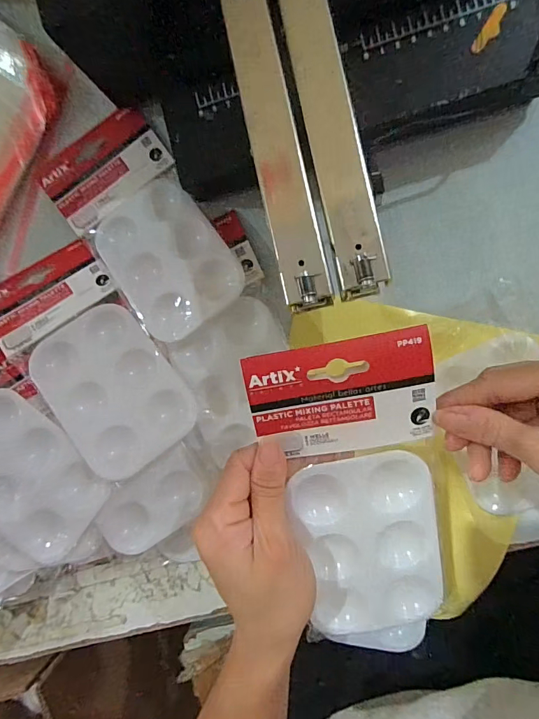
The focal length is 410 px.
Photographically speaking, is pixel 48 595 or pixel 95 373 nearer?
pixel 95 373

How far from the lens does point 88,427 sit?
0.30 meters

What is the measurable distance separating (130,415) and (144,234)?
141mm

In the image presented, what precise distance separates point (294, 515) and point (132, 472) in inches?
5.13

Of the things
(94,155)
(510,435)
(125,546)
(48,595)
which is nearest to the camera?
(510,435)

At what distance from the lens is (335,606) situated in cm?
27.0

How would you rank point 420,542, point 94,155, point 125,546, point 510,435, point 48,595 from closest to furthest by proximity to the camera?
point 510,435 < point 420,542 < point 125,546 < point 94,155 < point 48,595

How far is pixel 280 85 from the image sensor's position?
220mm

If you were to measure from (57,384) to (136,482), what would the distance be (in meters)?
0.09

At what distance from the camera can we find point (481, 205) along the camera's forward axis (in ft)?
1.00

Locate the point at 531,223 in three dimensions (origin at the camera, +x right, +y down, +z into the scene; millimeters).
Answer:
(189, -99, 301)

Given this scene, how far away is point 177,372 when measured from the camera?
314 mm

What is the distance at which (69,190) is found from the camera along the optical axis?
1.107 ft

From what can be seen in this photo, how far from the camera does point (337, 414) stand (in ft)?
0.75

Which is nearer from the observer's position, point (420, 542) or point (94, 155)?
point (420, 542)

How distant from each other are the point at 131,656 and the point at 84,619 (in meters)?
0.20

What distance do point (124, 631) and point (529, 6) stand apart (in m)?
0.55

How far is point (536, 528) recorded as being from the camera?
0.32m

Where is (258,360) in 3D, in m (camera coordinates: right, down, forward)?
(-0.006, 0.001, 0.220)

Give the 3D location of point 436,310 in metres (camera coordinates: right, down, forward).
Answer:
(0.126, -0.037, 0.314)

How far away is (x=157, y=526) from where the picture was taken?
0.31 meters

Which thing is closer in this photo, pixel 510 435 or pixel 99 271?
pixel 510 435

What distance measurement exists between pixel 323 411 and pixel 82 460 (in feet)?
0.61
